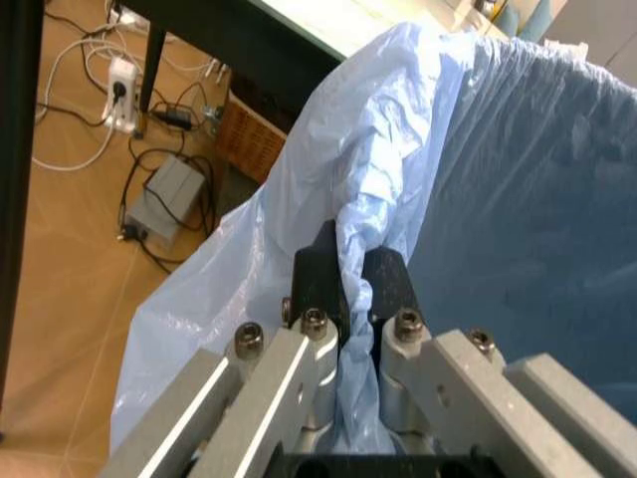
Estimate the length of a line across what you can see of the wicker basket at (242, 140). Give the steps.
Actual size ≈ 16.1 cm
Opposite edges: (227, 159), (261, 117)
Apparent size = √((261 − 227)² + (159 − 117)²) = 54 px
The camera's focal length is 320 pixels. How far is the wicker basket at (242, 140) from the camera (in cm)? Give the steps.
Depth = focal length × actual size ÷ apparent size = 320 × 16.1 ÷ 54 = 95.4 cm
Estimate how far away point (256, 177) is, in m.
1.041
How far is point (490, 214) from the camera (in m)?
0.194
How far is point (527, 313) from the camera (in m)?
0.212
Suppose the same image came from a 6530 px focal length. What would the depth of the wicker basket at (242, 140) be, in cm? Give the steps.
Depth = focal length × actual size ÷ apparent size = 6530 × 16.1 ÷ 54 = 1946.9 cm
